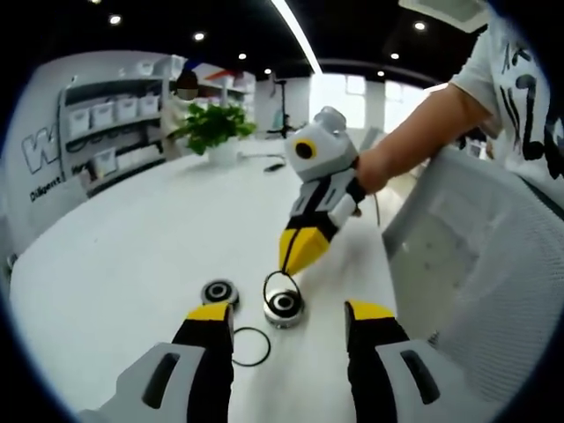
Identify whichever of the surface at column 239, row 69 and the surface at column 296, row 220 lies farther from the camera. Reply in plain English.
Answer:
The more distant is the surface at column 239, row 69.
Which is nearer to us in this shot, the surface at column 363, row 241 or the surface at column 237, row 107? Reply in plain English.
Answer:
The surface at column 363, row 241 is the nearer one.
At what distance from the camera does the surface at column 213, row 70 appear, in m? Reply in plain English.
Answer:
Around 2.742 metres.
Work out how far the surface at column 363, row 241 is from the surface at column 237, row 107. Answer in m. Reply in plain English.
Answer:
Close to 0.768 metres.
Kindly provide the distance between the surface at column 343, row 230 and the surface at column 239, row 69. Answer in m. Reply in plain English.
Answer:
Around 4.732 metres.
Length of the straight line joining the surface at column 296, row 220 and the surface at column 213, row 70, in m? Reply in plain English.
Answer:
Looks like 4.234 metres.
Estimate the distance from the camera to the surface at column 129, row 219. Answer in m. Reply in plain English.
Answer:
About 0.361 metres.
